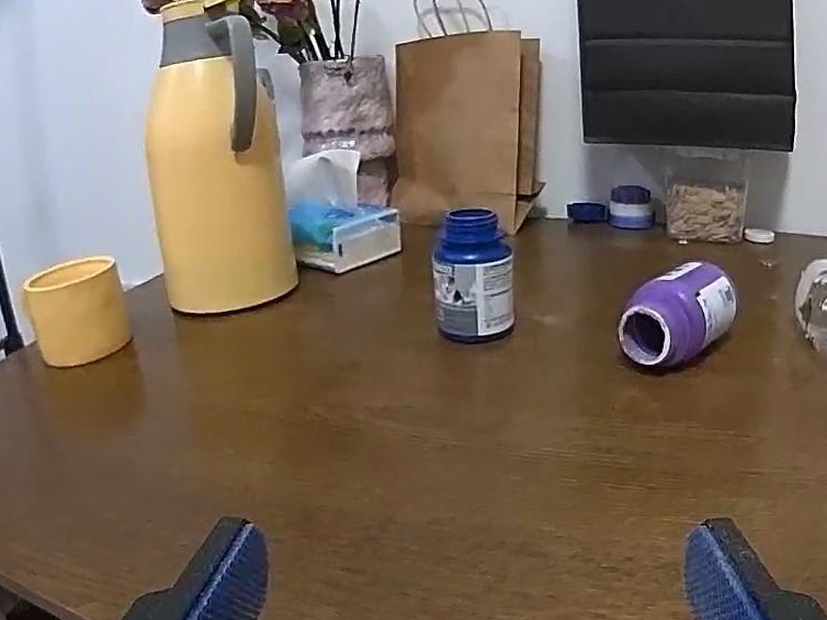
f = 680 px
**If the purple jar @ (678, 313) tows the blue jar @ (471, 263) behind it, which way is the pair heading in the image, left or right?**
Right

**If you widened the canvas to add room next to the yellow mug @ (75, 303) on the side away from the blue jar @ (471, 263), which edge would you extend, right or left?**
Left

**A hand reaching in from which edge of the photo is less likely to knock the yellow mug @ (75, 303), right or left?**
Right

